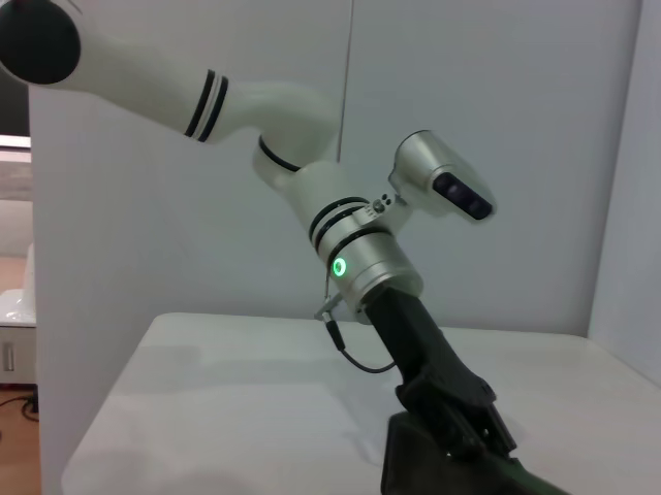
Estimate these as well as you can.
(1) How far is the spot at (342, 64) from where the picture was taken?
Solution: Its depth is about 30.8 inches.
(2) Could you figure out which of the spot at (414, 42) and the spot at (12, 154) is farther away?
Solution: The spot at (12, 154) is the farther one.
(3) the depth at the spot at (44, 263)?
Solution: 32.7 inches.
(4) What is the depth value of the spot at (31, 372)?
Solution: Depth: 81.2 inches.
